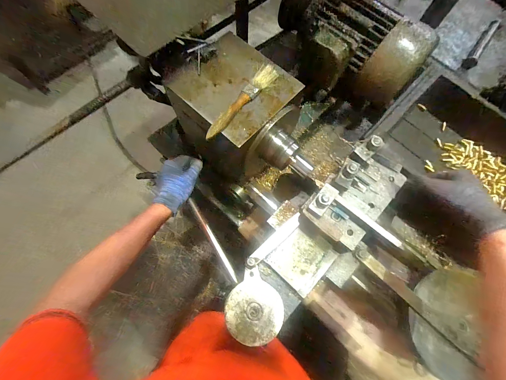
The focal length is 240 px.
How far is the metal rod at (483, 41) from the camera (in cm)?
64.0
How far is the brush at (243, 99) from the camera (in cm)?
36.5
